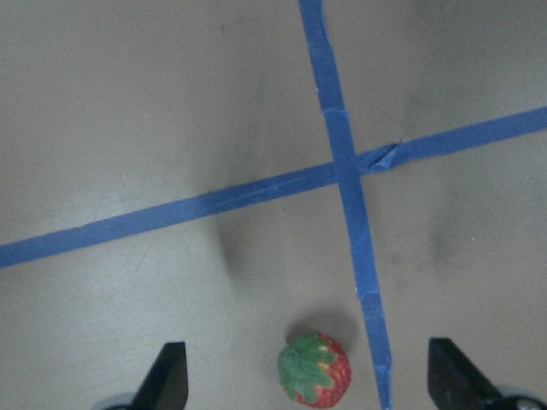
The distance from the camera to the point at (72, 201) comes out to 16.9 centimetres.
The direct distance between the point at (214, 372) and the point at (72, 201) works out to 10.4 centimetres.
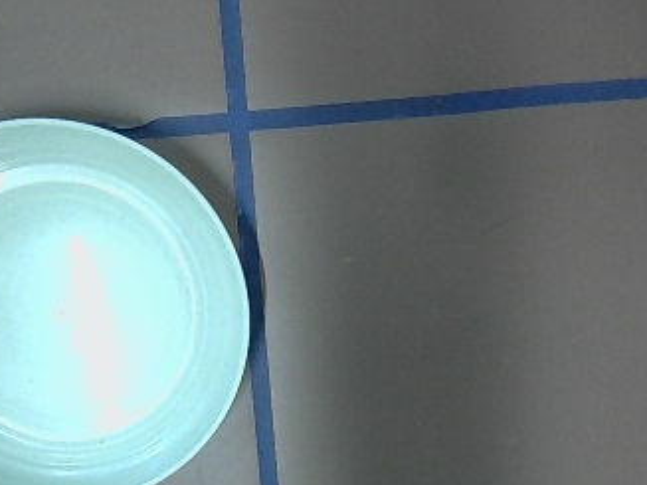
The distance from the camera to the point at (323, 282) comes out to 48.2 centimetres.
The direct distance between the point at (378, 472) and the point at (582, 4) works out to 26.1 centimetres.
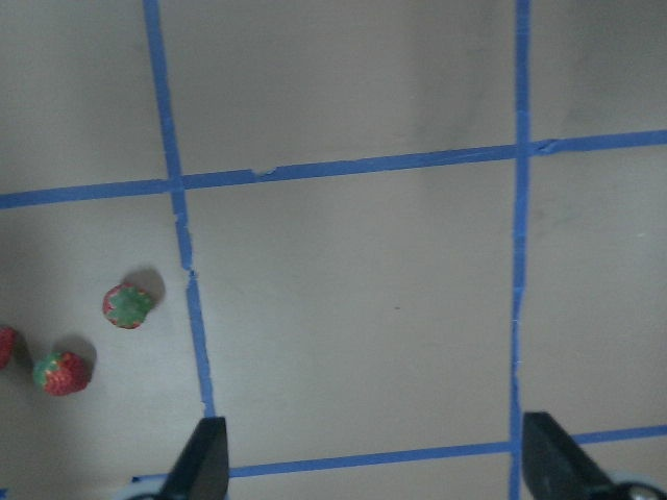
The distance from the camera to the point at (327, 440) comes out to 39.3 centimetres.
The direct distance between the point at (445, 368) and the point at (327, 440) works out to 11.2 centimetres.
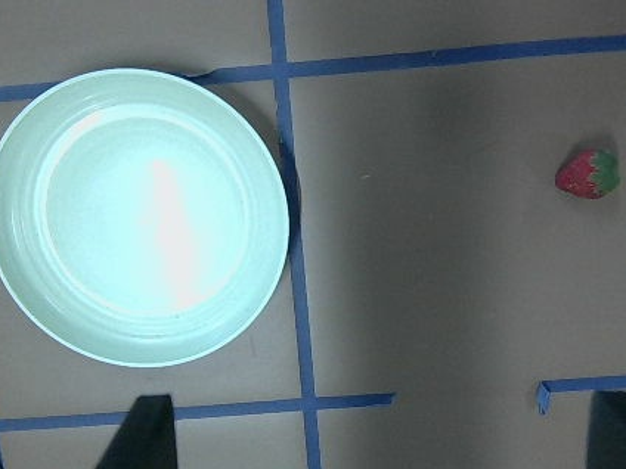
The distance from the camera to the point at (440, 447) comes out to 50.7 centimetres.
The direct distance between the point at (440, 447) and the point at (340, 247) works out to 17.0 centimetres.
